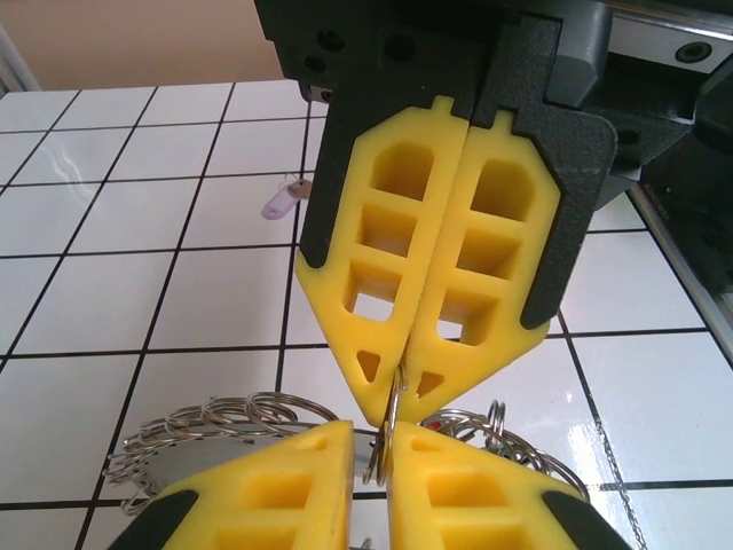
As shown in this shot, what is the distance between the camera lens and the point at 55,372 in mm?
313

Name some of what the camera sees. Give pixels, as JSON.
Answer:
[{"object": "keyring", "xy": [392, 395]}]

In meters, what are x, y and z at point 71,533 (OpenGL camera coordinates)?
(-0.162, -0.141, -0.248)

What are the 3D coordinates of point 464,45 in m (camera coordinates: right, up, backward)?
(0.019, 0.044, -0.086)

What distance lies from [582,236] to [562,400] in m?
0.233

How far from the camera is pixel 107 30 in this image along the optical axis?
57.8 cm

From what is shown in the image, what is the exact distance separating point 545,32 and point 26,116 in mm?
653

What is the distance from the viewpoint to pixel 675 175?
37.4cm

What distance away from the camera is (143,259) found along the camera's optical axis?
38.0 centimetres

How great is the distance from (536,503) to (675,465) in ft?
0.856

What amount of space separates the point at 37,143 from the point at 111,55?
0.590 feet

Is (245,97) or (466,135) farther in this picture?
(245,97)

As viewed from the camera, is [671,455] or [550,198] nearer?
[550,198]

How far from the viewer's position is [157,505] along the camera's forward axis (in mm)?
62

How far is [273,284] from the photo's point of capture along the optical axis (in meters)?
0.356

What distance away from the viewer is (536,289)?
86 mm

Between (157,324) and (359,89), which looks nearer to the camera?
(359,89)

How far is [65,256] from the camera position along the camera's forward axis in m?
0.387
